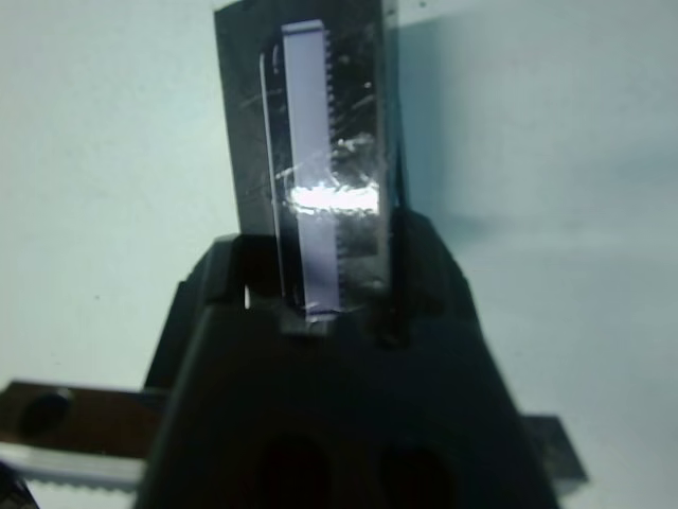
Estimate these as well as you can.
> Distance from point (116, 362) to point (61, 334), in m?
0.058 metres
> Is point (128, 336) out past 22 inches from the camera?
nope
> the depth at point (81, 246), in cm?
21.3 centimetres
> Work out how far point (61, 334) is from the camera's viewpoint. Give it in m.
0.255 metres
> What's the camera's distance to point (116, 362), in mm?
243 millimetres
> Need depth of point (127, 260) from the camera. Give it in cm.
20.3 centimetres
